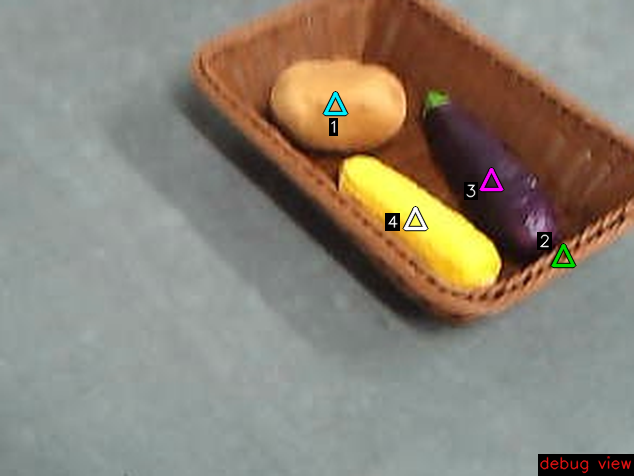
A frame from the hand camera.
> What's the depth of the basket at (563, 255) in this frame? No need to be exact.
approximately 23 inches
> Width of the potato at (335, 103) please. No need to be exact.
approximately 3 inches
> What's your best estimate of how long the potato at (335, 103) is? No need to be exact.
approximately 4 inches
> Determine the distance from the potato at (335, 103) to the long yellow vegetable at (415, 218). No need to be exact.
approximately 5 inches
